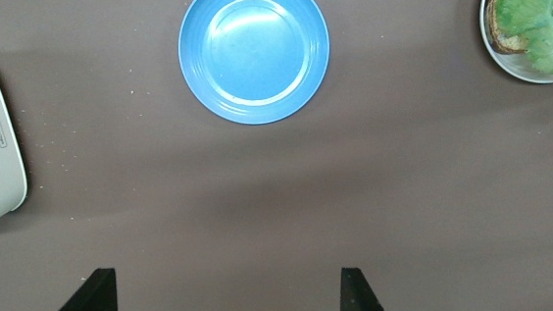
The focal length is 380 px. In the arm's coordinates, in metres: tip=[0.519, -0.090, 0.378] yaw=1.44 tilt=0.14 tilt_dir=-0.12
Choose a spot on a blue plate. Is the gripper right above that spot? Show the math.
Blue plate: at (254, 38)
Spot straight below the gripper: (246, 116)
Error right in the image ≈ 0.013 m
Error up in the image ≈ 0.104 m
Image right, in the arm's axes = (cos(yaw), sin(yaw)) = (cos(1.44), sin(1.44)) = (0.130, 0.991)
Image up, in the arm's axes = (-sin(yaw), cos(yaw)) = (-0.991, 0.130)
Move = error right * image right + error up * image up = 0.013 * (0.130, 0.991) + 0.104 * (-0.991, 0.130) = (-0.101, 0.026) m
New position = tip + move = (0.519, -0.090) + (-0.101, 0.026) = (0.418, -0.064) m
Length of the move = sqrt((-0.101)^2 + 0.026^2) = 0.104 m
Lined up (within 0.02 m)? 0.104 >= 0.02, so no
